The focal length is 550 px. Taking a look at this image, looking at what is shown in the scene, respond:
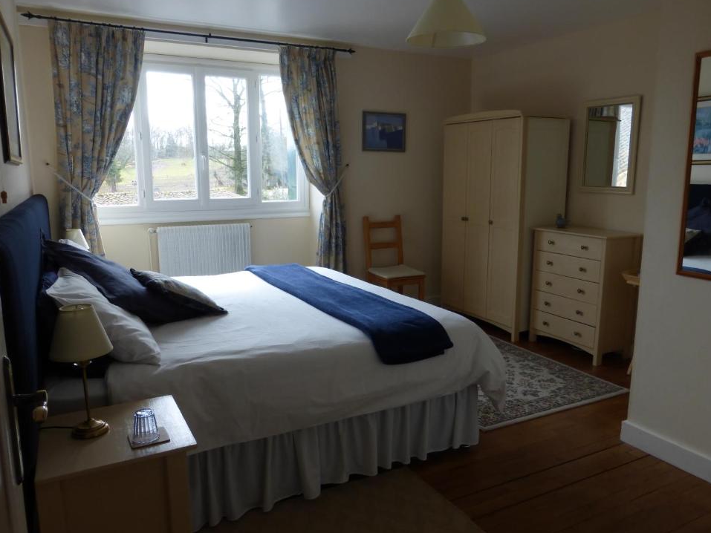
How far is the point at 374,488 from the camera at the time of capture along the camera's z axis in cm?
243

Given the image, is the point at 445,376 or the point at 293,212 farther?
the point at 293,212

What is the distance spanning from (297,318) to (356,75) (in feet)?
9.81

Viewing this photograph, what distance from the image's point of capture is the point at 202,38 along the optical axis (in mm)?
4165

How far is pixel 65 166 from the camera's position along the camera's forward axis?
3883mm

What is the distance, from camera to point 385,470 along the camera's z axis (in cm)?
256

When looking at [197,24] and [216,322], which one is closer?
[216,322]

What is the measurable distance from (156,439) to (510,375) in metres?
2.70

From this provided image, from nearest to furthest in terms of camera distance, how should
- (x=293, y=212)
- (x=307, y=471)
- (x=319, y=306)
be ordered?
(x=307, y=471) → (x=319, y=306) → (x=293, y=212)

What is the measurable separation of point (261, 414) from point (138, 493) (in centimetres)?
63

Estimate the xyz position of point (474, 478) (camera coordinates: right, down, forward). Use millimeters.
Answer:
(547, 975, 2509)

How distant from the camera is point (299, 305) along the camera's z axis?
9.52 ft

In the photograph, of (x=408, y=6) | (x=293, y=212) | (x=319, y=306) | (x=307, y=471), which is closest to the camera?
(x=307, y=471)

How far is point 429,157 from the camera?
210 inches

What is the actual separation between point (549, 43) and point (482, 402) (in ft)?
10.1

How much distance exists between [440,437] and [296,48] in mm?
3336

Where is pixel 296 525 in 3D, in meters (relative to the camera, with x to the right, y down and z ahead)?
(-0.23, 1.03, 2.18)

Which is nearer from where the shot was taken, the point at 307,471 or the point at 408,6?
the point at 307,471

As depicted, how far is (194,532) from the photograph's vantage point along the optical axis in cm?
214

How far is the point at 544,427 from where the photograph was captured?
299 cm

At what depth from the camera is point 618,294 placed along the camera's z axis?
12.7ft

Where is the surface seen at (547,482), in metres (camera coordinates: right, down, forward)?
(0.87, 0.98, 2.47)

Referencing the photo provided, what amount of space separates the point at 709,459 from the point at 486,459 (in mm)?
982
